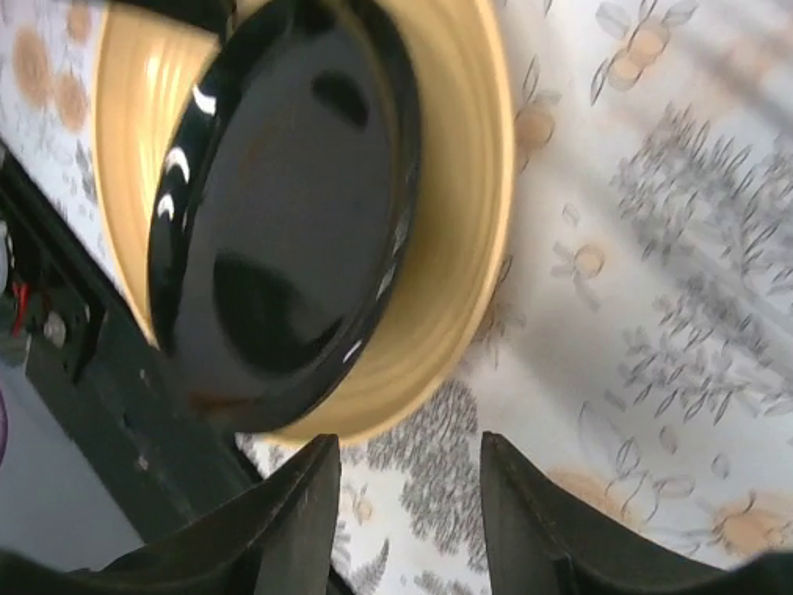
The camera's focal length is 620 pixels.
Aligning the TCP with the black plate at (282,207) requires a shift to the left.
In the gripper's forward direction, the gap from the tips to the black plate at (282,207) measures 93 millimetres.
